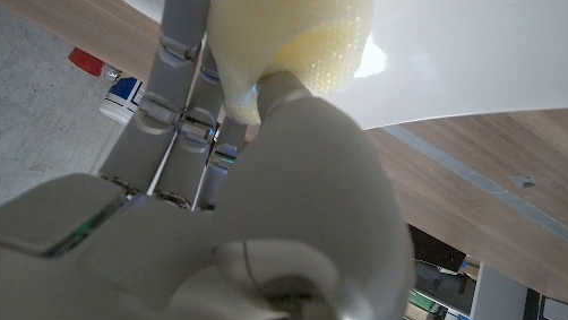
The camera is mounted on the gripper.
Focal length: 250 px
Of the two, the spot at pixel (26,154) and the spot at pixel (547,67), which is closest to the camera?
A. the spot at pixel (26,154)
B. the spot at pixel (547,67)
B
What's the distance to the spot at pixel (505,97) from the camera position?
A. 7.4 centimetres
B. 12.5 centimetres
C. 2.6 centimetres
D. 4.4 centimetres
B
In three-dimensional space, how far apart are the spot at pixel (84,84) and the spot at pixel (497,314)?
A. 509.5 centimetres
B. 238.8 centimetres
B
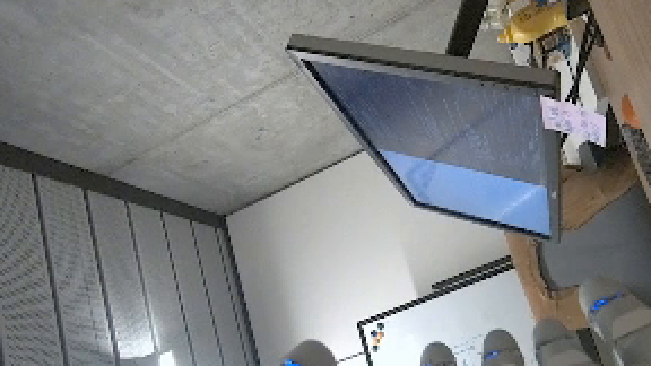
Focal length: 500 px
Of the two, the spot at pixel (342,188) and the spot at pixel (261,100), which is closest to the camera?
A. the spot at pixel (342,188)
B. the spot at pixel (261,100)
B
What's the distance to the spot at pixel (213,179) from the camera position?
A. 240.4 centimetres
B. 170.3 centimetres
A
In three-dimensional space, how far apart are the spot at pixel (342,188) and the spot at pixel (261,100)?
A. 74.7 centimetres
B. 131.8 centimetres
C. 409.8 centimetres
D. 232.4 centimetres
A
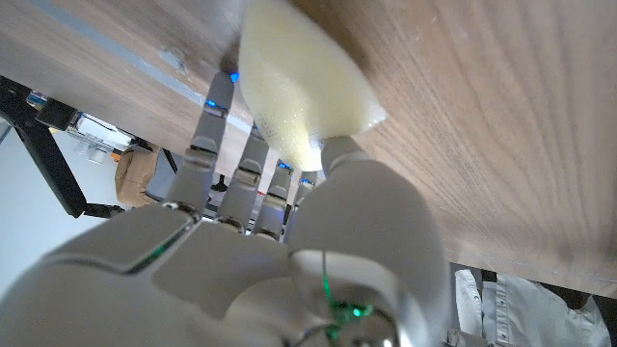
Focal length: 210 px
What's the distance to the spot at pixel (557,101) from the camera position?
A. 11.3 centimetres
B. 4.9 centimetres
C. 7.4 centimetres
C
